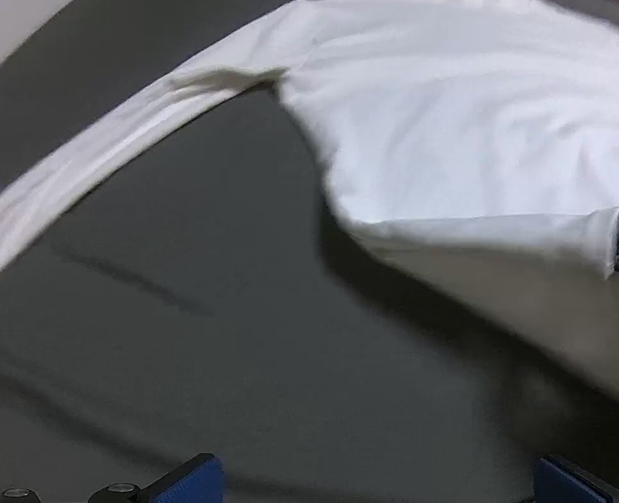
How much farther from the viewer is the point at 40,239 than the point at 438,447 (cm)?
=> My estimate is 8.2 centimetres.
How much distance lies between the point at 565,400 and the point at 124,124, point to point (cm)?
=> They're about 38.6 centimetres apart.
I'm wondering how far the point at 438,447 is from the point at 414,44. Report lengths in cm.
=> Somewhere around 39.3 centimetres.
Camera distance of the point at 160,404 (cm)?
=> Around 23.7 centimetres.
Camera-wise, the point at 124,124 or the point at 414,44, which is closer?
=> Should be the point at 124,124.
Could you work out the distance between the point at 160,404 and the point at 147,259 (cm)?
=> Around 9.5 centimetres, point to point.
Checking: how far is the point at 147,259 from my camera right now (cm)?
=> Roughly 29.2 centimetres.
